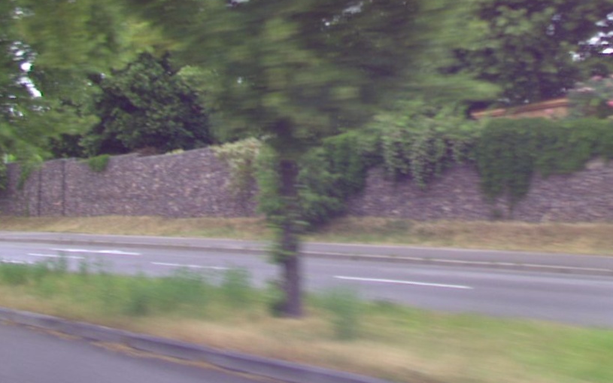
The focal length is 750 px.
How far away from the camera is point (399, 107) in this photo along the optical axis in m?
7.54

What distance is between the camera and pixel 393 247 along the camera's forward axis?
2199 centimetres

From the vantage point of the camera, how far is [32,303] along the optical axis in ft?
33.1

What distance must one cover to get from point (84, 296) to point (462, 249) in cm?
1238

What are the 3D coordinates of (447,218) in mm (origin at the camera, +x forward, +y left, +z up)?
(23524, -4471, -841)

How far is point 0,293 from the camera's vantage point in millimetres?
11554

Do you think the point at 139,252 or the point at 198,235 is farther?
the point at 198,235

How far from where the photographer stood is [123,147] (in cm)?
3744

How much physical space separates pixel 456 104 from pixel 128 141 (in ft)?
104

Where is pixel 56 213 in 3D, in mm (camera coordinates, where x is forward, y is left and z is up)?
(39182, 12642, -1081)

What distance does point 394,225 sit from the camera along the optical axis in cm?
2420

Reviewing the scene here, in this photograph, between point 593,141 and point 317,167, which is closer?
point 593,141

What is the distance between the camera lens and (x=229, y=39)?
7.18 meters

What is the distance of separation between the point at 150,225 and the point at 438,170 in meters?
14.8

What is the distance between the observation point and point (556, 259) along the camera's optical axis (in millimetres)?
16781

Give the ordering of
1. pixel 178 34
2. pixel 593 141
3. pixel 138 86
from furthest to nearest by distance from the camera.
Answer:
pixel 138 86
pixel 593 141
pixel 178 34

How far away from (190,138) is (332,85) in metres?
31.2

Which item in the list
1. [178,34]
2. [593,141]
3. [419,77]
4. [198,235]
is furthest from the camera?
[198,235]

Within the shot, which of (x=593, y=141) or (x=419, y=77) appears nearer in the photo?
(x=419, y=77)

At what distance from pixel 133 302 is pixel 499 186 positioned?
14.7 meters

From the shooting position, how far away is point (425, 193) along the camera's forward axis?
2416 cm

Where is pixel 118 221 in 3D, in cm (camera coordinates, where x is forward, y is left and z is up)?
(3528, 857, -134)

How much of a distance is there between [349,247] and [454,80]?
608 inches
